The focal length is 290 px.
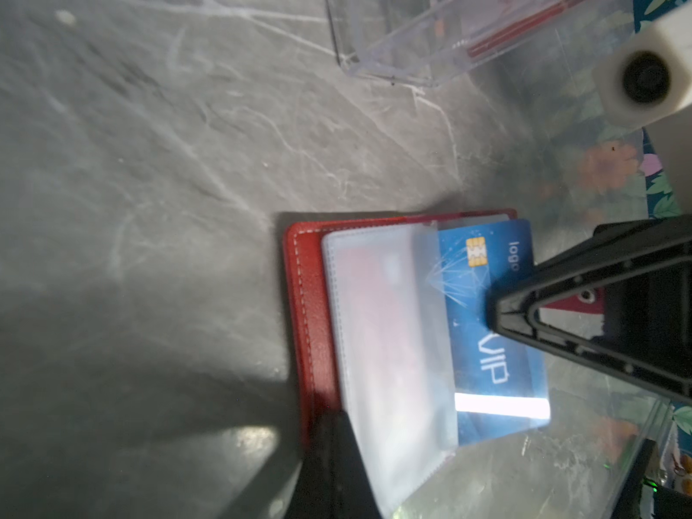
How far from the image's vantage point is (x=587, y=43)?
1.106ft

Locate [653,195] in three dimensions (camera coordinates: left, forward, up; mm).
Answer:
(-535, 521, 105)

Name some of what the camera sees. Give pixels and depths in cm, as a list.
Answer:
- blue card (497, 382): 12.7 cm

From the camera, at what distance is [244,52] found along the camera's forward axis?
9.4cm

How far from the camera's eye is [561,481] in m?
0.23

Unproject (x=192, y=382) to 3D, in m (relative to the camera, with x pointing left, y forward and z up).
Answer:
(0.043, 0.080, -0.032)

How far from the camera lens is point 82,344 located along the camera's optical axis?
0.07 m

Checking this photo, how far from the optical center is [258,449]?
0.294 ft

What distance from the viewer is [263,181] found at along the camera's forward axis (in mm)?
95

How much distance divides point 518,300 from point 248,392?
0.11 meters

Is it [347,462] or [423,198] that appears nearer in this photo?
[347,462]

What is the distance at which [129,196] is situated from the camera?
74mm

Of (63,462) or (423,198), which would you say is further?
(423,198)

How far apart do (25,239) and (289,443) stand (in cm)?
8.7

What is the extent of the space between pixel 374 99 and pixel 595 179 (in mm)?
329

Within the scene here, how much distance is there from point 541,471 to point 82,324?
279mm

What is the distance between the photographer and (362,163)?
0.12 metres

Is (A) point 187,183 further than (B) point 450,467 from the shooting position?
No
